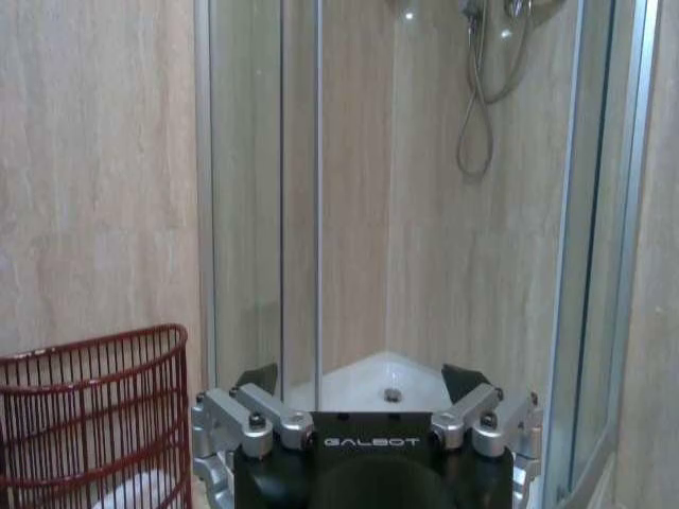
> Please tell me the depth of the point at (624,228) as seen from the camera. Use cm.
I'd say 93.9 centimetres.
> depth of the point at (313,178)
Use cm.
About 67.9 centimetres.
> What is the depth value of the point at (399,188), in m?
Roughly 1.496 metres.
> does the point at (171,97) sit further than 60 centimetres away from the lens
Yes
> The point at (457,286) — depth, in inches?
About 51.7 inches.
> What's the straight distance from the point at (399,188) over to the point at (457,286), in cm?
Roughly 41.0 centimetres.
